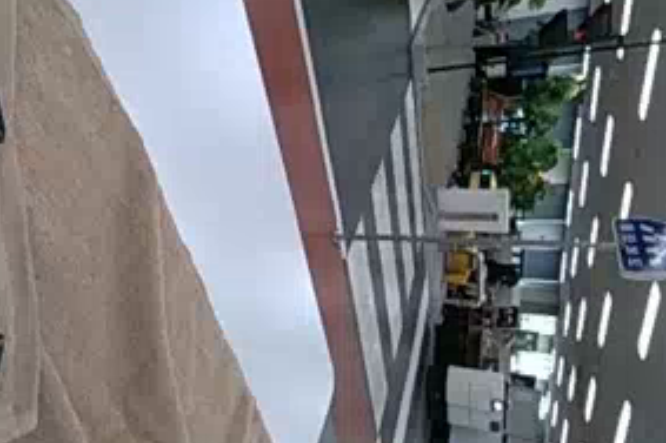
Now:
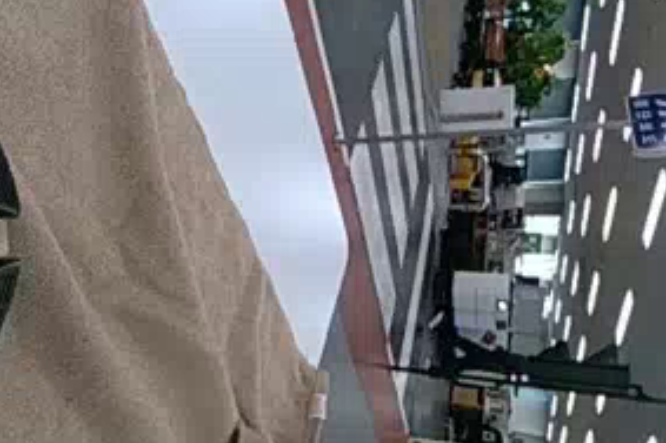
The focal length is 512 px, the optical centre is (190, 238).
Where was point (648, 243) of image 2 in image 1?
[644, 353]
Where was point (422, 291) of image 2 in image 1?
[415, 384]
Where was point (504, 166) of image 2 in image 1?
[500, 264]
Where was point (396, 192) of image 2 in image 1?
[392, 286]
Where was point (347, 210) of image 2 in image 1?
[341, 301]
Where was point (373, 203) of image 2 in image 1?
[368, 295]
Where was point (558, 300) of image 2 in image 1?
[555, 402]
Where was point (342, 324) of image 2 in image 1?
[332, 417]
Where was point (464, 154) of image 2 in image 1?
[460, 251]
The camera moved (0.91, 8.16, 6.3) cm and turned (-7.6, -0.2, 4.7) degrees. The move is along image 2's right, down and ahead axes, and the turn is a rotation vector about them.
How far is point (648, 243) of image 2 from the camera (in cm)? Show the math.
In image 1: (644, 353)
Lens distortion: small
With the camera's turn undone = (644, 353) rotated by (7.6, 0.2, -4.7) degrees = (645, 247)
Parallax in y = 247 - 243 = 4 px, too small to triangulate
Depth ≈ 641.0 cm
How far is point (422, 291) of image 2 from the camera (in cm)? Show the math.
In image 1: (415, 384)
Lens distortion: small
With the camera's turn undone = (415, 384) rotated by (7.6, 0.2, -4.7) degrees = (419, 295)
Parallax in y = 295 - 291 = 4 px, too small to triangulate
Depth ≈ 674.7 cm
